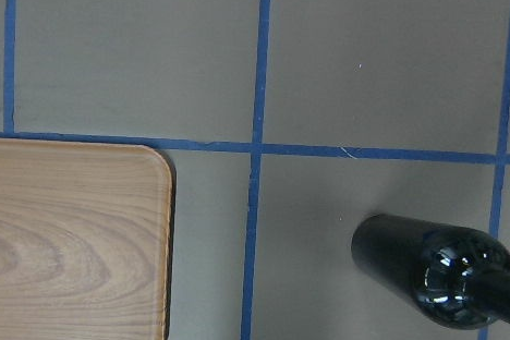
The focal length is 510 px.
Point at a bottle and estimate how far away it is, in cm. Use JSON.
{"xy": [453, 271], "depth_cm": 33.9}
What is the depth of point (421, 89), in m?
0.50
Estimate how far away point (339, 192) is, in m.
0.50
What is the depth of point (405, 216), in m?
0.51
